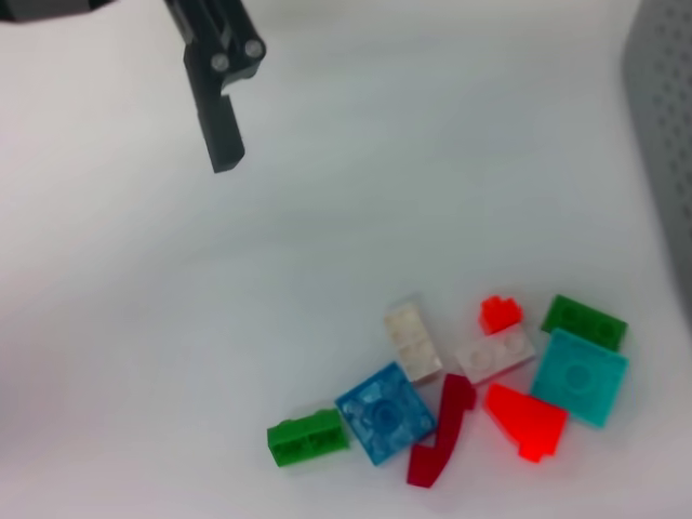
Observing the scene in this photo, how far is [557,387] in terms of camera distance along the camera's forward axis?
0.277 m

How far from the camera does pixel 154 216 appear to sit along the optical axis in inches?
13.05

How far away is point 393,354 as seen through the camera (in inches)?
11.72

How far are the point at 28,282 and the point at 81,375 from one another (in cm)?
5.7

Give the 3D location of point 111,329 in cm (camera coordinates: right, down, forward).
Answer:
(-11.5, 3.1, 31.4)

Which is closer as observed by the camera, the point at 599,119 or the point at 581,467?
the point at 581,467

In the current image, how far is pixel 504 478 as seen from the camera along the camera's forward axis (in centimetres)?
27.7

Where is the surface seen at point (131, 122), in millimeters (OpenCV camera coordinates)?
(-118, -75, 351)

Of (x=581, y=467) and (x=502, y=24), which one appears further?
(x=502, y=24)

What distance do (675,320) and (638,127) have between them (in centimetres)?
8.8

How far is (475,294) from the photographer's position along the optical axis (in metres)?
0.303

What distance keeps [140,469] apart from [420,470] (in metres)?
0.123

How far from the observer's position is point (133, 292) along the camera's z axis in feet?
1.046

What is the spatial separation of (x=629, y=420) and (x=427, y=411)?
0.086 m

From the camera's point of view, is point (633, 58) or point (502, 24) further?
point (502, 24)

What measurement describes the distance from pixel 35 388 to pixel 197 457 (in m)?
0.086

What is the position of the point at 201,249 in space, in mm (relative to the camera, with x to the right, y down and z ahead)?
(-74, -7, 323)

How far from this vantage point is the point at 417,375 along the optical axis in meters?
0.286

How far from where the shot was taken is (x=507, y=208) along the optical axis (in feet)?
1.037

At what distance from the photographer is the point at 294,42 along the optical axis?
1.175 ft

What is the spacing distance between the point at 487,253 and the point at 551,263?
3.0 cm
